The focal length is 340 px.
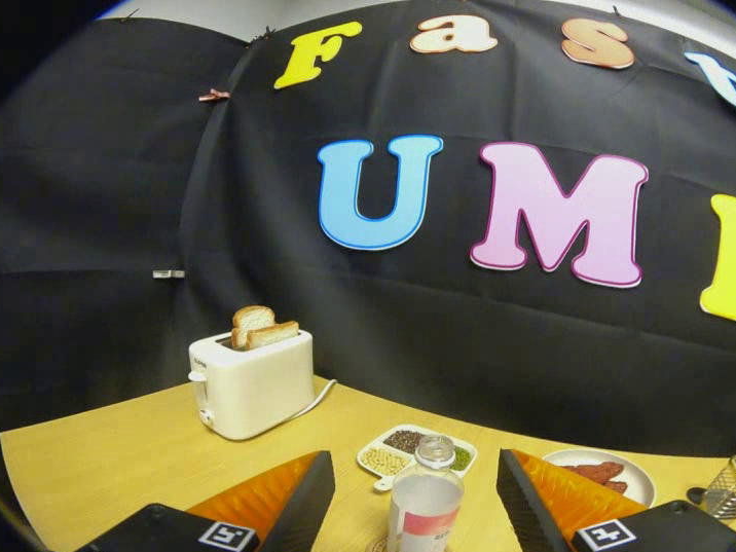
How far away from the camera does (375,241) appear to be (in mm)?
748

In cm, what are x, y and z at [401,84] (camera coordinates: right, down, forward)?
(5.8, -56.9, 73.3)

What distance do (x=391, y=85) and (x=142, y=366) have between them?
1266mm

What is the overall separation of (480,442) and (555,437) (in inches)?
8.69

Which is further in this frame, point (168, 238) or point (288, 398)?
point (168, 238)

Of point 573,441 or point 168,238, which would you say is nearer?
point 573,441

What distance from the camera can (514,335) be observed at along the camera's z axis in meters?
0.597

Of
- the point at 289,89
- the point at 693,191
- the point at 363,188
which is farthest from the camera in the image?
the point at 289,89

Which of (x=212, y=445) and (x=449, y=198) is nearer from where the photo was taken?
(x=212, y=445)

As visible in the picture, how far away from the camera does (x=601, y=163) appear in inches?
20.35

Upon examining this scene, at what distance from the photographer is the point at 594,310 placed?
0.521m

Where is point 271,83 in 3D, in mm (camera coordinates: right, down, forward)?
(-371, -787, 972)

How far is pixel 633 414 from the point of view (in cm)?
45.9

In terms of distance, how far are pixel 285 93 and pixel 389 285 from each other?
0.819 m

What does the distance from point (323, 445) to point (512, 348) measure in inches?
16.09

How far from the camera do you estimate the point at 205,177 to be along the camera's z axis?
42.08 inches

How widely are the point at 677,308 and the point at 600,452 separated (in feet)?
1.156

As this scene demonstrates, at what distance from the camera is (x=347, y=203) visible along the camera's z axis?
78.8 cm

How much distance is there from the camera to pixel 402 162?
2.370ft

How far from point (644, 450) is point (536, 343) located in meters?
0.390

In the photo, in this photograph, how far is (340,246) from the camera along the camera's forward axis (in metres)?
0.794

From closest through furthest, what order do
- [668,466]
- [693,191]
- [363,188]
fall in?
[668,466]
[693,191]
[363,188]

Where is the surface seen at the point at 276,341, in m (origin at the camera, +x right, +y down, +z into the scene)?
(-0.154, 0.119, 0.533)
